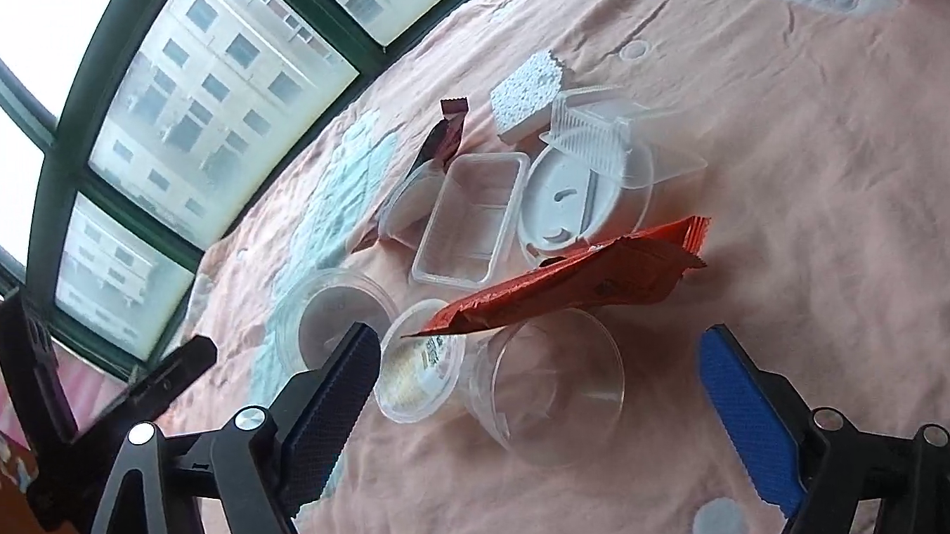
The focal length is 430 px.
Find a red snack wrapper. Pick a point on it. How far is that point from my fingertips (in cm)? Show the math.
Where the fingertips would meet: pixel (542, 329), depth ≈ 12.9 cm
Red snack wrapper: pixel (638, 268), depth ≈ 13.5 cm
Ahead = object depth - fingertip depth = 13.5 - 12.9 = 0.6 cm
Right of the fingertips ≈ 3.1 cm
Down from the fingertips ≈ -1.8 cm
Total distance = sqrt(ahead^2 + right^2 + down^2) = sqrt(0.6^2 + 3.1^2 + (-1.8)^2) = 3.6 cm
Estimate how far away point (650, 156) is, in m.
0.205
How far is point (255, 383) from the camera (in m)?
0.376
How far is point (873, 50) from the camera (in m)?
0.180
